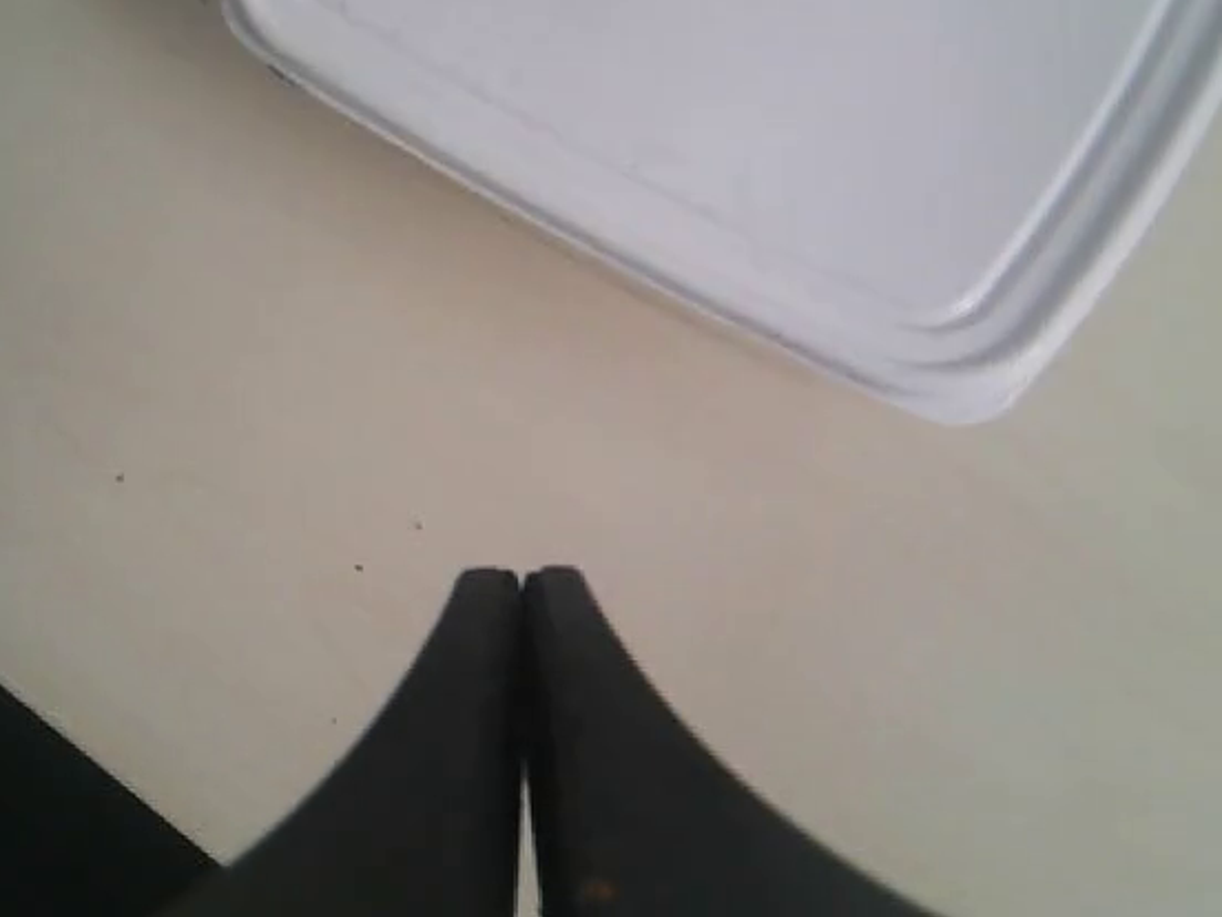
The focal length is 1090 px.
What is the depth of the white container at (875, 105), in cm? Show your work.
Real span ≈ 14.9 cm
Edges: (390, 138), (1198, 138)
Span in the image = 1198 − 390 = 808 px
Depth = focal length × real span / span in the image = 1090 × 14.9 / 808 = 20.1 cm
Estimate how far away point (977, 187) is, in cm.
20.0
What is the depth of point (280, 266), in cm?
28.8
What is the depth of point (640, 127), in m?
0.213
